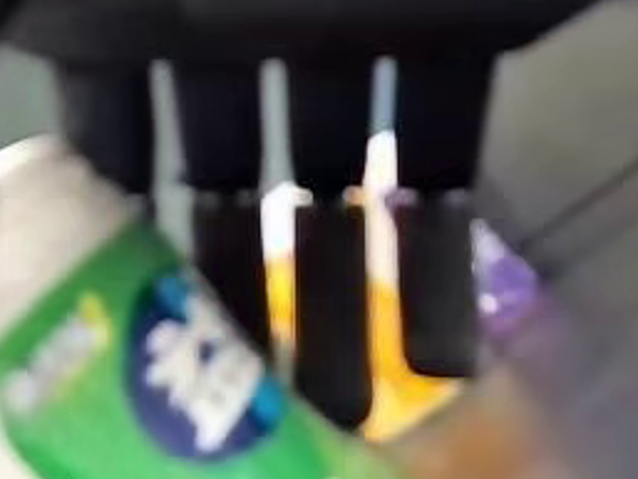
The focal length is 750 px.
How far does the camera sit from the point at [127, 209]? Use millimetres.
Answer: 91
Is the distance from the camera to the point at [408, 467] greater than the distance to the point at [65, 385]? Write 1 for yes and 0 for no.
Answer: 1
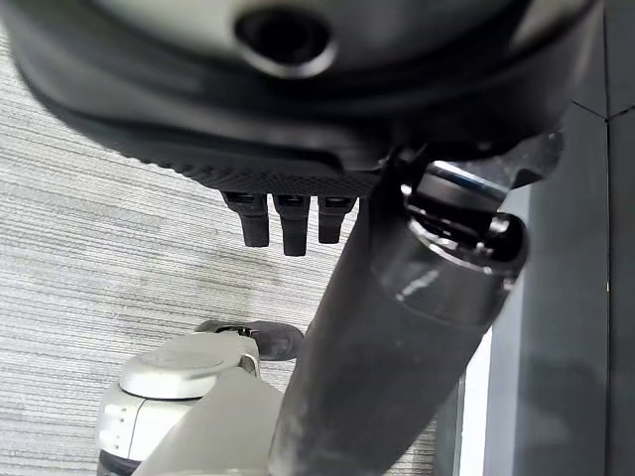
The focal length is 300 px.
How far does the camera sit from the point at [234, 280]? Use millimetres.
Answer: 570
Is the distance from the camera to the point at [176, 311] greater than the distance to the point at [490, 314]? Write 1 for yes and 0 for no.
Answer: 1
